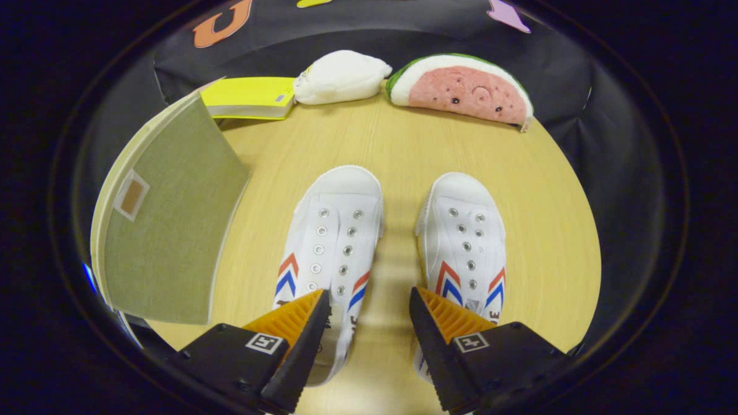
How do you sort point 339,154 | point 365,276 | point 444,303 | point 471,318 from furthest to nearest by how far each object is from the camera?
point 339,154, point 365,276, point 444,303, point 471,318

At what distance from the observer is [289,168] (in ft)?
0.843

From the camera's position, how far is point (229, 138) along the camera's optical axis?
12.72 inches

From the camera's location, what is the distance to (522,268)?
165 mm

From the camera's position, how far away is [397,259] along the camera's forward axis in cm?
18.3

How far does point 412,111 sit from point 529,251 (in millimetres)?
326

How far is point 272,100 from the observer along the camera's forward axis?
30.5 centimetres

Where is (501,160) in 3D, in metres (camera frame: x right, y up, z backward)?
(0.210, 0.087, -0.254)

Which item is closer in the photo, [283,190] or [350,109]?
[283,190]

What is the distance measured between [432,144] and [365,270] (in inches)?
9.02

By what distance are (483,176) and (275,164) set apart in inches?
11.72

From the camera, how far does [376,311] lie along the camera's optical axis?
15.5cm

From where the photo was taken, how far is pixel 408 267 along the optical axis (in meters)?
0.178

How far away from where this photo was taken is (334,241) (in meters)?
0.160

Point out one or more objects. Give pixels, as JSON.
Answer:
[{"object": "closed storage box", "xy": [169, 213]}]

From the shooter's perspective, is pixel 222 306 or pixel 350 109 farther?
pixel 350 109

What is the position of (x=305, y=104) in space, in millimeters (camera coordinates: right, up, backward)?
(-141, 263, -365)

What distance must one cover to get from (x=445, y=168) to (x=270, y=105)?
341 millimetres
